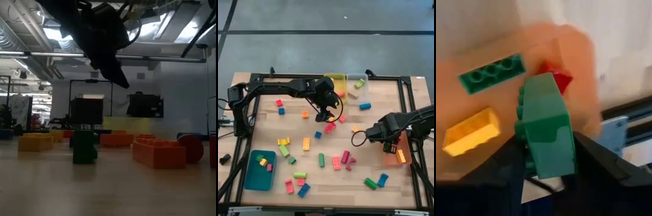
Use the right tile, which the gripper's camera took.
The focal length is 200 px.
* **sensor-to-surface at [456, 69] distance (cm):** 19.7
* **sensor-to-long green block near [491, 73] distance (cm):** 18.5
* **sensor-to-surface at [440, 118] distance (cm):** 22.4
